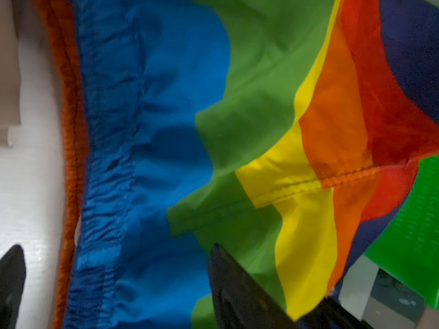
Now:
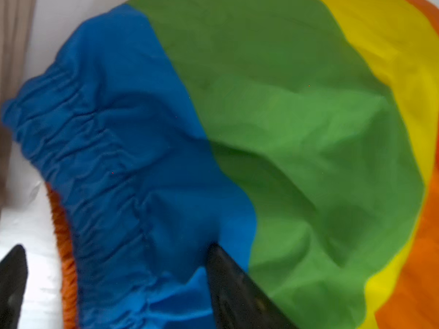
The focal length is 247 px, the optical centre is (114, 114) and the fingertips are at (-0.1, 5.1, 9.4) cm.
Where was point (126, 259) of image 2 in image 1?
[120, 57]
